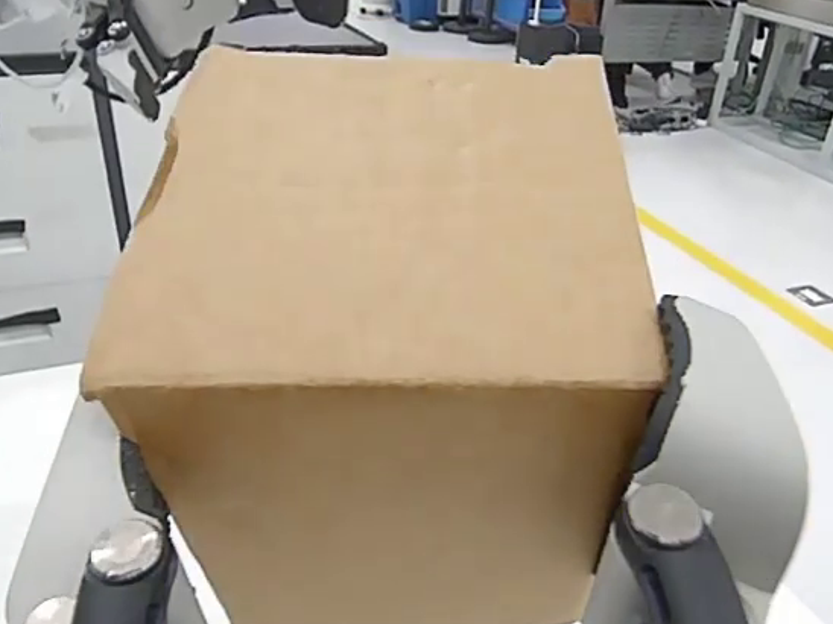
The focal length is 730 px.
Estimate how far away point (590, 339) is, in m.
0.098
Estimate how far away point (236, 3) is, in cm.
40.4
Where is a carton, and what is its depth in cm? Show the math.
Pixel: (373, 316)
Endpoints: (92, 338), (665, 350)
Span in pixels = sqrt((665 - 92)^2 + (350 - 338)^2) = 573 px
True span: about 7.7 cm
Distance = focal length * true span / span in pixels = 730 * 7.7 / 573 = 9.8 cm
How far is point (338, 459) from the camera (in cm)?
10.6
